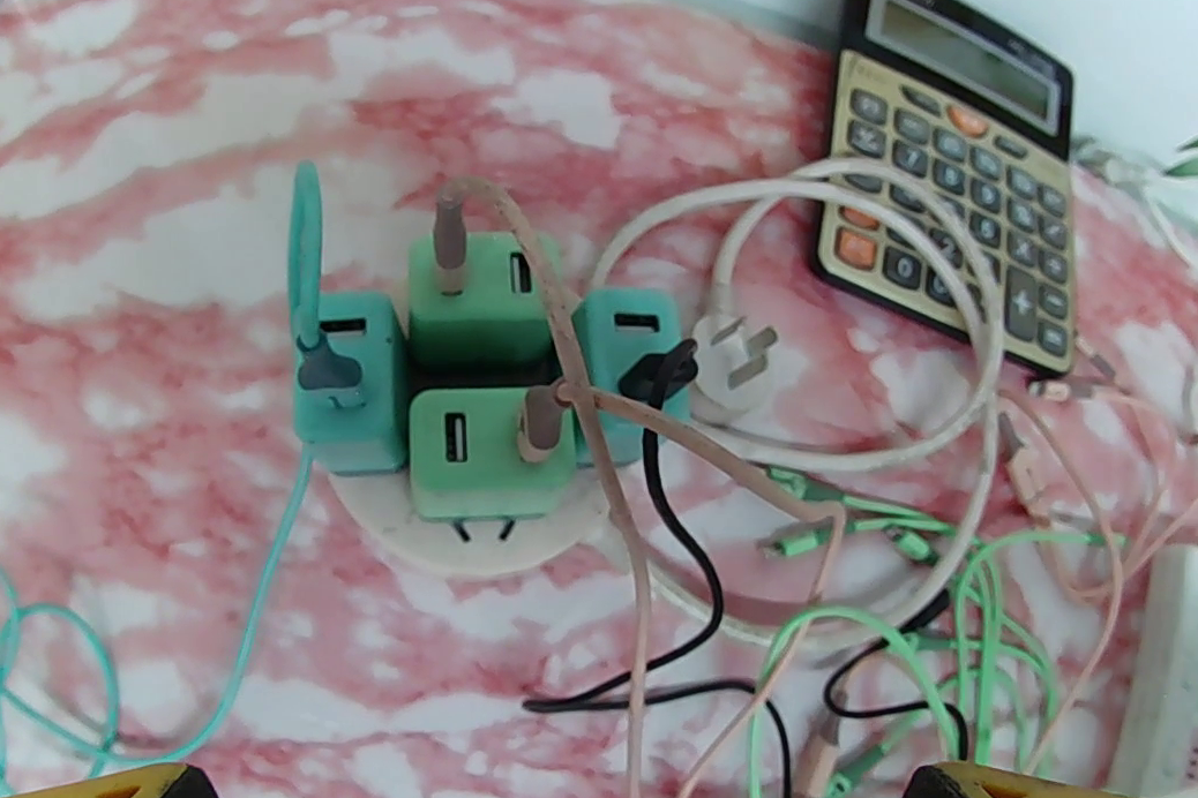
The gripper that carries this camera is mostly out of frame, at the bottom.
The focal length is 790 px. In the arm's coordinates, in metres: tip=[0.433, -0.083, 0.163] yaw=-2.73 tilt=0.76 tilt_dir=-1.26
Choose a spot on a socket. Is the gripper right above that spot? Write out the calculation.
Socket: at (530, 550)
Where the gripper would land: (465, 712)
Gap right in the picture ≈ 0.019 m
Gap up in the picture ≈ 0.052 m
Picture right, in the arm's axes = (cos(yaw), sin(yaw)) = (cos(-2.73), sin(-2.73)) = (-0.916, -0.400)
Picture up, in the arm's axes = (-sin(yaw), cos(yaw)) = (0.400, -0.916)
Move = gap right × picture right + gap up × picture up = 0.019 × (-0.916, -0.400) + 0.052 × (0.400, -0.916) = (0.003, -0.055) m
New position = tip + move = (0.433, -0.083) + (0.003, -0.055) = (0.436, -0.138) m
Distance to move = √(0.003² + (-0.055)²) = 0.055 m
Lined up (within 0.02 m)? 0.055 ≥ 0.02, so no
